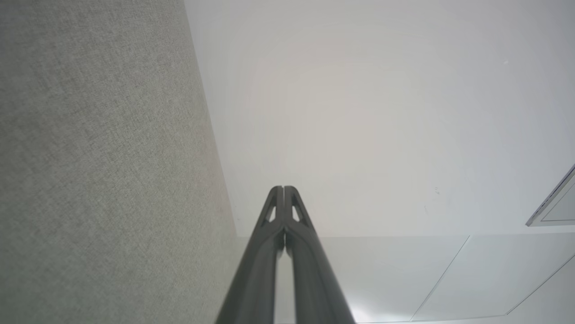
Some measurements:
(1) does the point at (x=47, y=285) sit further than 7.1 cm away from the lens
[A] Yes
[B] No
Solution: A
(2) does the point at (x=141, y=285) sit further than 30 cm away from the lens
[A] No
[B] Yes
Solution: A
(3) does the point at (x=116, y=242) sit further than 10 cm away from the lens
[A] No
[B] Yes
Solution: B
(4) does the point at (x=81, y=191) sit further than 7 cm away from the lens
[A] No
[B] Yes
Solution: B
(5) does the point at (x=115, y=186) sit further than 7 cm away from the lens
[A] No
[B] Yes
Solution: B
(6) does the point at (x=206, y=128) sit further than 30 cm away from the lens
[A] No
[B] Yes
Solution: B
